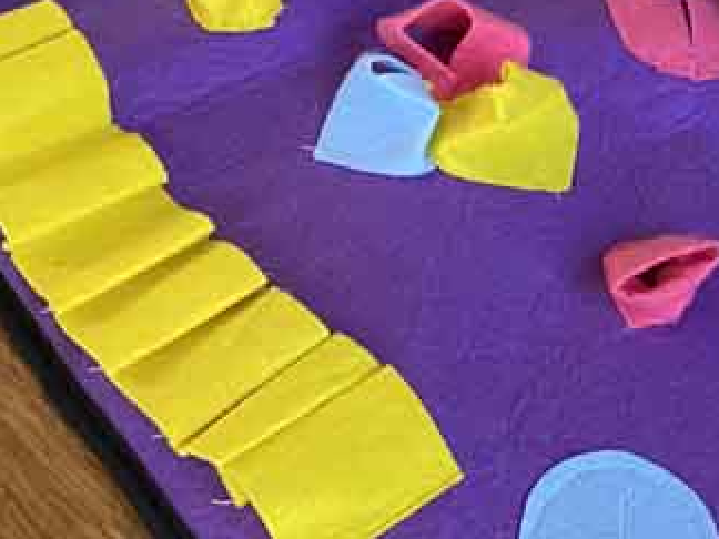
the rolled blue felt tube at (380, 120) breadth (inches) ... 2.0
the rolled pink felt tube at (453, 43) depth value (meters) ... 1.035
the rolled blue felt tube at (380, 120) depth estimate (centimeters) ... 96.7
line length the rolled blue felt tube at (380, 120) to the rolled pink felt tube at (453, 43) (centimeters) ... 8.1
